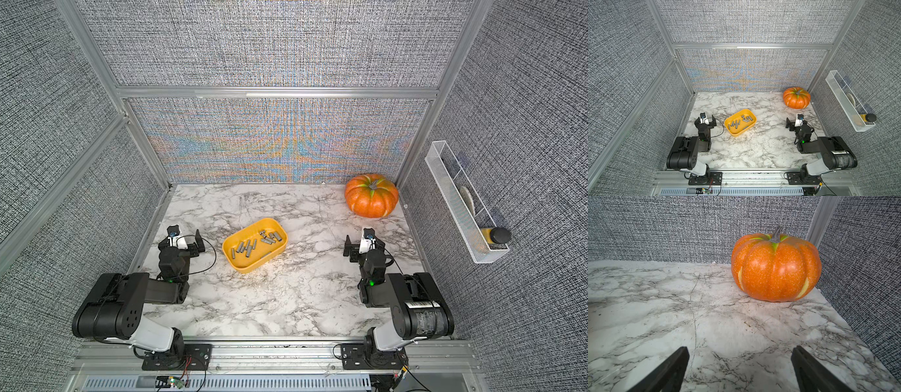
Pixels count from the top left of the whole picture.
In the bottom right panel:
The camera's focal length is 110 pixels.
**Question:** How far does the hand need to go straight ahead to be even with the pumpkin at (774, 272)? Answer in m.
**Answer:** 0.139 meters in the pointing direction.

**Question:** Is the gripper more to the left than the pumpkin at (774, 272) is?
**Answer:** Yes.

